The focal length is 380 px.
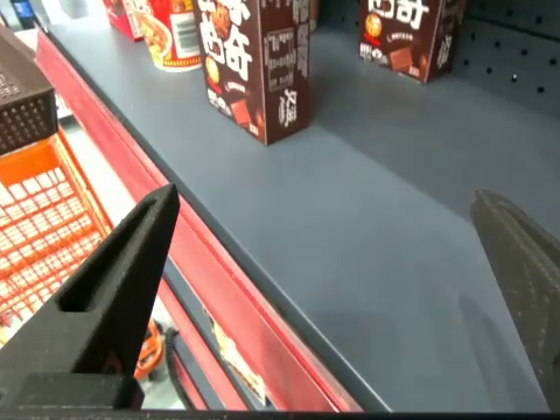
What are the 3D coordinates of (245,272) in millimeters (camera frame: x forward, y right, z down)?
(238, -21, 39)

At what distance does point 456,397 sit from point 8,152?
61.3cm

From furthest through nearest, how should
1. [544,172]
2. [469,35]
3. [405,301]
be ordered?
[469,35] > [544,172] > [405,301]

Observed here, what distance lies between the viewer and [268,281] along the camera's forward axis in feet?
0.740

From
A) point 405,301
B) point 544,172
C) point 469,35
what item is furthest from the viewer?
point 469,35

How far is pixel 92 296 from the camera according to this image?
0.277ft

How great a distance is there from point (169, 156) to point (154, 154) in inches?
0.67

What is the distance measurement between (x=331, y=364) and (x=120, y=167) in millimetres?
256

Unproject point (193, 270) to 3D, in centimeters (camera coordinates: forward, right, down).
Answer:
(27.5, -6.1, 4.3)

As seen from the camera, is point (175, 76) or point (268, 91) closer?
point (268, 91)

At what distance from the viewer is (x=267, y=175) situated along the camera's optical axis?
0.960 feet

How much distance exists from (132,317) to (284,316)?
129 mm

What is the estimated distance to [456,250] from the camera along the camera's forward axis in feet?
0.766

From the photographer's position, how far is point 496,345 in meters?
0.190

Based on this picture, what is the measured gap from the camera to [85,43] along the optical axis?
1.602ft

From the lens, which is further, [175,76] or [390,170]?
[175,76]

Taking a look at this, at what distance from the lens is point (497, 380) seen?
0.177 metres

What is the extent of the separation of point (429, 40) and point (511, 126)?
11.1 cm

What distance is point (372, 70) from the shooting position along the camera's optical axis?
41.1 centimetres

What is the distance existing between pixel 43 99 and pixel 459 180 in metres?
0.531

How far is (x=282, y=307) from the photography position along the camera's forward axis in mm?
215

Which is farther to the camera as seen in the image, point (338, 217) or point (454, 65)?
point (454, 65)

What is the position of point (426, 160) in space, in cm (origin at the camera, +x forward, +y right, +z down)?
(29.7, 11.7, -3.9)
